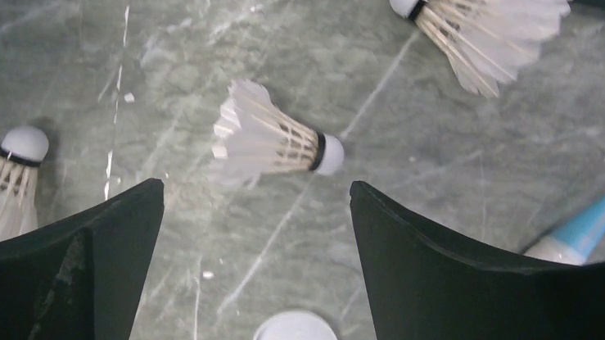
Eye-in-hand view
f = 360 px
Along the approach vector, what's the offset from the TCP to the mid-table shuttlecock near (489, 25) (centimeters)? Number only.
8.5

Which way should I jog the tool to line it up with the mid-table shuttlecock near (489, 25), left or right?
right

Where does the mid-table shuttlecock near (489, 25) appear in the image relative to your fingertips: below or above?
above

